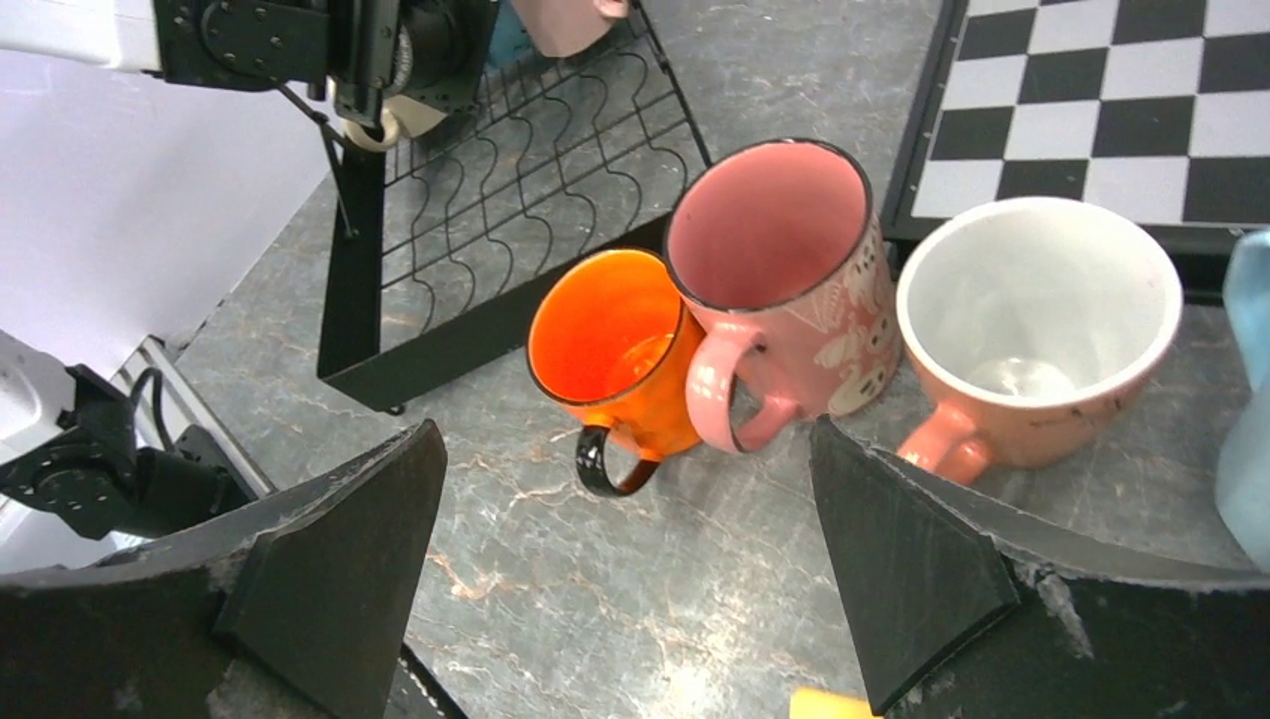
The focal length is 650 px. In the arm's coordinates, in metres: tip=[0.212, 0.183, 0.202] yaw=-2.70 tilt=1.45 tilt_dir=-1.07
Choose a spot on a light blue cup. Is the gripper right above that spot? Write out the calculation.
Light blue cup: at (1245, 292)
Where the gripper would land: (807, 594)
Offset right in the image: about 0.175 m
Offset up in the image: about 0.071 m
Image right, in the arm's axes = (cos(yaw), sin(yaw)) = (cos(-2.70), sin(-2.70)) = (-0.904, -0.427)
Image up, in the arm's axes = (-sin(yaw), cos(yaw)) = (0.427, -0.904)
Move = offset right * image right + offset up * image up = 0.175 * (-0.904, -0.427) + 0.071 * (0.427, -0.904) = (-0.128, -0.139) m
New position = tip + move = (0.212, 0.183) + (-0.128, -0.139) = (0.084, 0.044) m
Distance to move = sqrt((-0.128)^2 + (-0.139)^2) = 0.189 m
Lined up (within 0.02 m)? 0.189 >= 0.02, so no
